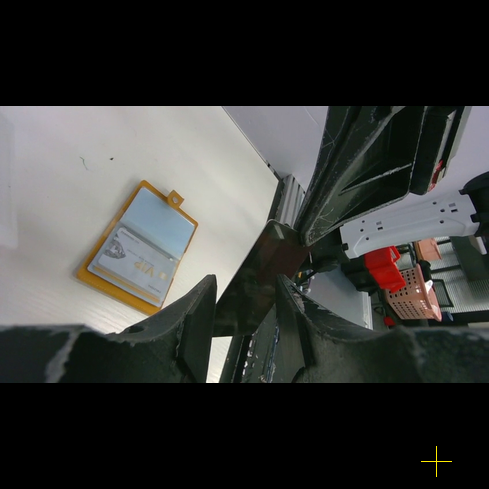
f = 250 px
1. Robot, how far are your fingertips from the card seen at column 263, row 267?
13mm.
